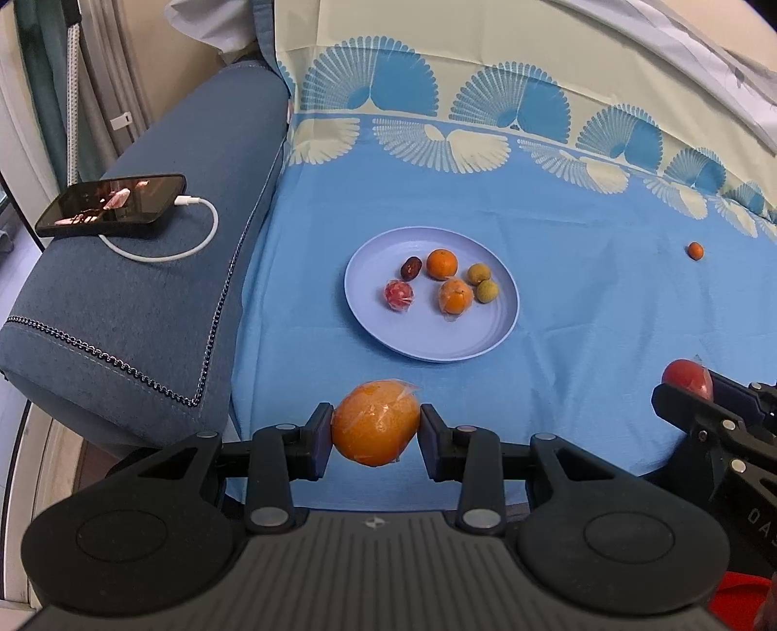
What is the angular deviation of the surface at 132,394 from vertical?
32 deg.
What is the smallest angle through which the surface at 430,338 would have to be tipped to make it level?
2 deg.
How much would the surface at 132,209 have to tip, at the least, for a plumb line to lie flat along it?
81 deg.
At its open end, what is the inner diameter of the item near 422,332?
0.187 meters.
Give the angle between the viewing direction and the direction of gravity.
36 deg.
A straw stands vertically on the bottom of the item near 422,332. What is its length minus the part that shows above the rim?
0.020 meters.
